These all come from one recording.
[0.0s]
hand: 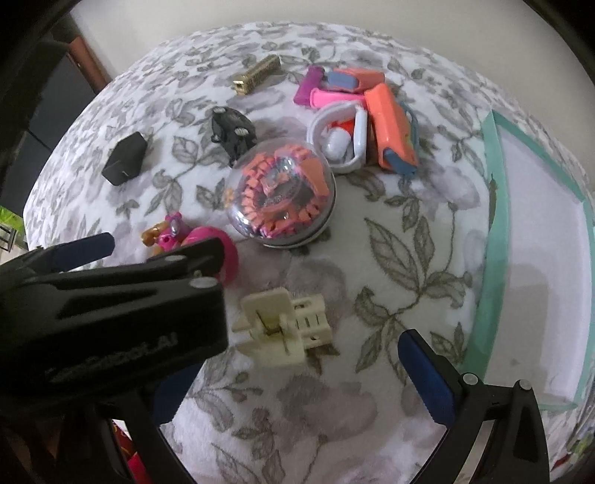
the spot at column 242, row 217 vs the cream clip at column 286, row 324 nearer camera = The cream clip at column 286, row 324
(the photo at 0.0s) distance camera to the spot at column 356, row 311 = 13.7cm
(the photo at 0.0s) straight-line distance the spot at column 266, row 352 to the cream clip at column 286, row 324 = 1.9cm
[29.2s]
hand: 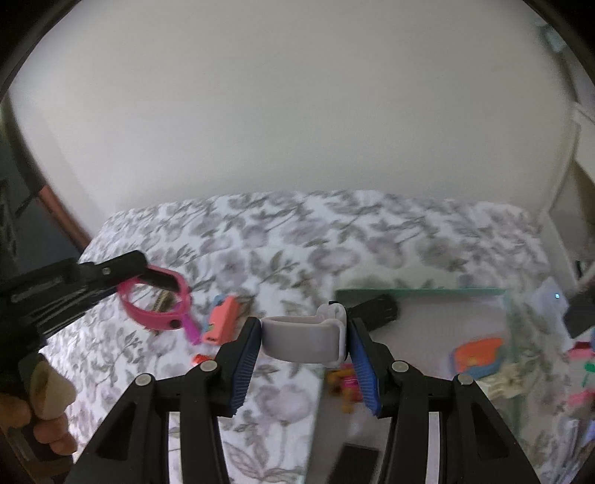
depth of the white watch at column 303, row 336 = 10.3cm
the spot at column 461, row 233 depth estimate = 29.4cm
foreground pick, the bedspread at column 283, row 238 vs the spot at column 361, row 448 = The spot at column 361, row 448
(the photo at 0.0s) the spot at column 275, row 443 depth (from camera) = 11.6cm
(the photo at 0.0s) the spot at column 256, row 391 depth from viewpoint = 12.7cm
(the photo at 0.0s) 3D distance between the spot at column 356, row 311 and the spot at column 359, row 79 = 19.7cm
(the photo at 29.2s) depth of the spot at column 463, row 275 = 25.4cm
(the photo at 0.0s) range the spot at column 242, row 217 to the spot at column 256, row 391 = 10.9cm
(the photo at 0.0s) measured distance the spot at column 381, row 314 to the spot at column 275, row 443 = 11.2cm
